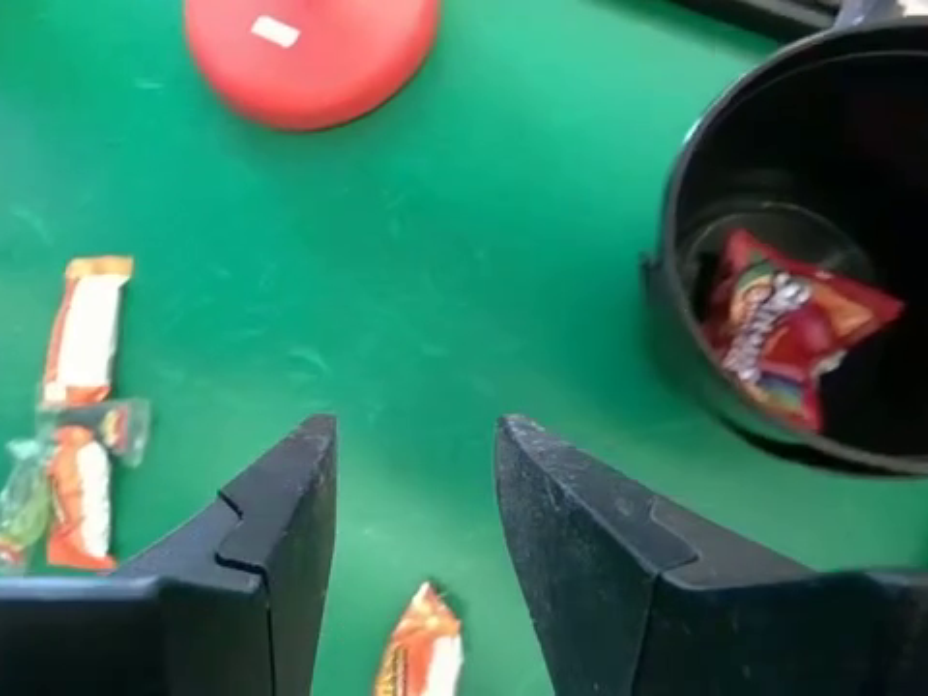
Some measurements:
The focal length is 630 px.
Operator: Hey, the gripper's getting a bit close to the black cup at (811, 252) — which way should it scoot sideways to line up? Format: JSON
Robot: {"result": "right"}
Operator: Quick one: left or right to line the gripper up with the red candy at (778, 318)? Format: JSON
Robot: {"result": "right"}
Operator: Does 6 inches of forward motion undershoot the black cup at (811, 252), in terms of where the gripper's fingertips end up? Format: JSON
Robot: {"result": true}
